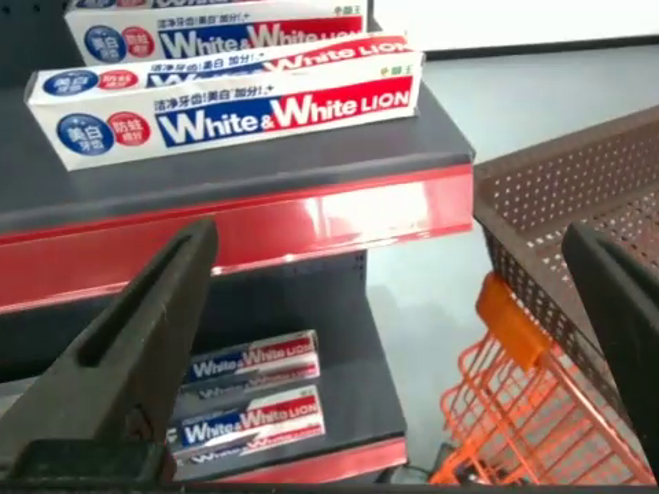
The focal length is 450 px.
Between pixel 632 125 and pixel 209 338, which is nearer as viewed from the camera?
pixel 632 125

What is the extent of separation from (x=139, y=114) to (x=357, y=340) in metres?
0.504

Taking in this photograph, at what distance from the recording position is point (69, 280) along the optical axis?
25.8 centimetres

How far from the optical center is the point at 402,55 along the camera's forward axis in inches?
10.54

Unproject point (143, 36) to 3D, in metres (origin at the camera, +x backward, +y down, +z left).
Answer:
(-0.335, -0.153, 0.134)

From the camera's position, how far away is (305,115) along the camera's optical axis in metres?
0.285

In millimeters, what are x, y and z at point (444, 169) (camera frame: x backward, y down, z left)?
(-270, -47, -70)

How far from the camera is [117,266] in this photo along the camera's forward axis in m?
0.259

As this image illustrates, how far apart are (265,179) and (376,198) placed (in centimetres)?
6.6

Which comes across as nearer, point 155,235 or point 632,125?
point 155,235

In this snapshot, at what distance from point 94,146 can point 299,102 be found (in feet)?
0.399

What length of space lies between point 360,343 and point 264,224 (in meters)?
0.461

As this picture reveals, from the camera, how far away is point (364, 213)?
27.1cm

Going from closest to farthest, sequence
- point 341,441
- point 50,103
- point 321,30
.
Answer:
point 50,103
point 321,30
point 341,441

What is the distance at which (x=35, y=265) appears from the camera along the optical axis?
0.827ft

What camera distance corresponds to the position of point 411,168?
268 millimetres

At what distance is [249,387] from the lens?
23.96 inches

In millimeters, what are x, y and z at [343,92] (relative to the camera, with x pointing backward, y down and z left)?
(-280, -96, -9)

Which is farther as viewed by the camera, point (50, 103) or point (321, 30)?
point (321, 30)

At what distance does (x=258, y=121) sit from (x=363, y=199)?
82 mm

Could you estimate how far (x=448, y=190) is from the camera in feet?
0.895

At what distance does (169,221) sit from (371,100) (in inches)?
5.67

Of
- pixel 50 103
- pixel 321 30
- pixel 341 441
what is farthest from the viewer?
pixel 341 441
